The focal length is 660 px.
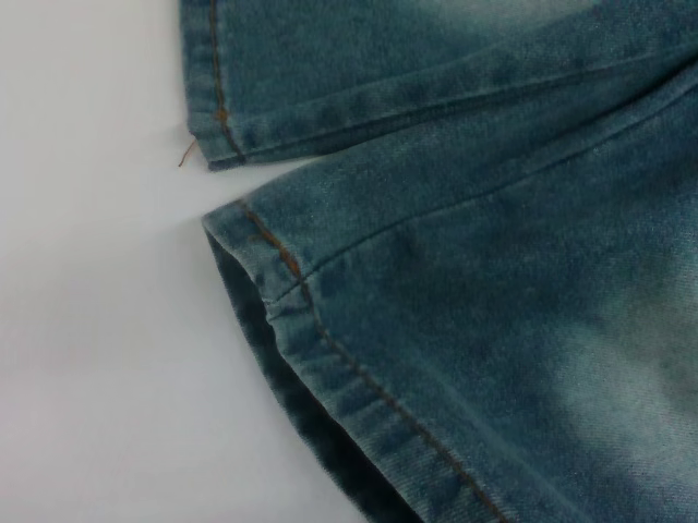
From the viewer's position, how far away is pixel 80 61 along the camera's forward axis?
0.280 m

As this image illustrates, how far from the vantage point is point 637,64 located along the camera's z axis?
231 millimetres

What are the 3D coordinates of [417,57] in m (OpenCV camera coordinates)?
(0.029, -0.081, 0.260)

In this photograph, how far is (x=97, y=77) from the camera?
278 mm

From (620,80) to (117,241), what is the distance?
0.644ft

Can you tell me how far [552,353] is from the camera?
231 mm

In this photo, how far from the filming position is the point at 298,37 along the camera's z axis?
0.878 feet

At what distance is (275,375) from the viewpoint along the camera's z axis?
24.7 cm

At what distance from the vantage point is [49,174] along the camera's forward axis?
0.273 metres

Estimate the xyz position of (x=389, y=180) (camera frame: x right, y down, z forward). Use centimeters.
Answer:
(1.7, -3.0, 23.7)

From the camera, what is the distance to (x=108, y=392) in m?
0.253

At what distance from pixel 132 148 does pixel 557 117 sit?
16.5 cm

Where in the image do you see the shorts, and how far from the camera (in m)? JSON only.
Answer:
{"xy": [296, 295], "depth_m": 0.241}

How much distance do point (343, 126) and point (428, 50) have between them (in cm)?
4.8

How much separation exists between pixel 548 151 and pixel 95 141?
178 millimetres
